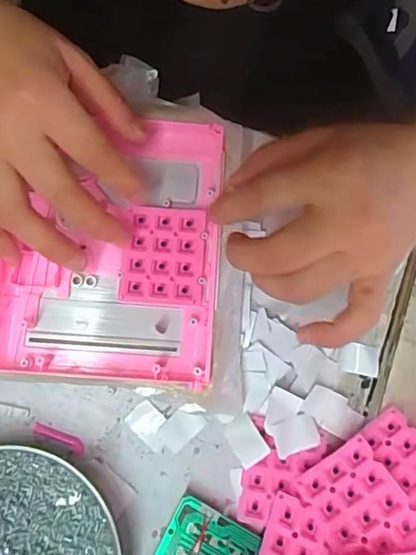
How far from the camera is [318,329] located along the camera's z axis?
256mm

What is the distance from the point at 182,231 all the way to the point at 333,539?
0.641 ft

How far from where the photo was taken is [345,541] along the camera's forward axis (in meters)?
0.29

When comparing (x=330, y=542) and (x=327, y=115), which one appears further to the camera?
(x=327, y=115)

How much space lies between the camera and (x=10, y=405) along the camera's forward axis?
0.32 m

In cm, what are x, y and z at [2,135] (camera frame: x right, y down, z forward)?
(-10.3, -7.2, 23.2)

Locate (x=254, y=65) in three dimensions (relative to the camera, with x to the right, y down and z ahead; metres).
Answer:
(0.043, -0.198, 0.433)

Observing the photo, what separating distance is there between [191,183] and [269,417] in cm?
15.9

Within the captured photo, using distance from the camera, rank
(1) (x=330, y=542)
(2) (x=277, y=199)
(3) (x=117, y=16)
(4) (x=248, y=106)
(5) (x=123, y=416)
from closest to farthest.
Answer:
1. (2) (x=277, y=199)
2. (1) (x=330, y=542)
3. (5) (x=123, y=416)
4. (3) (x=117, y=16)
5. (4) (x=248, y=106)

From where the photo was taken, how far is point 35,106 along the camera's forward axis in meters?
0.23

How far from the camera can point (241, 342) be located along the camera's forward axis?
1.078 ft

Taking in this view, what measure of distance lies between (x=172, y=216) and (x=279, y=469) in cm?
17.3

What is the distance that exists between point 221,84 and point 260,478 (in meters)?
0.33

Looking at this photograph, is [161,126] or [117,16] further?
[117,16]

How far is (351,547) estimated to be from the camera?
28.6 centimetres

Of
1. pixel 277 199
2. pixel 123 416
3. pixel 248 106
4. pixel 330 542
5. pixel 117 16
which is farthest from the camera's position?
pixel 248 106

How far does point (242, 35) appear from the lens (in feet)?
1.40

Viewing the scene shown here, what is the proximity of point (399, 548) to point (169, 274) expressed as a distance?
194 millimetres

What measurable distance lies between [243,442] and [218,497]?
40 millimetres

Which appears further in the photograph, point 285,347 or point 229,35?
point 229,35

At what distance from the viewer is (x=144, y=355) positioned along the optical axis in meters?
0.30

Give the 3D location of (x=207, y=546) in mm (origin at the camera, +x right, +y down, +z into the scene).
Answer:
(-1, 161, 313)

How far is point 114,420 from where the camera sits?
12.91 inches
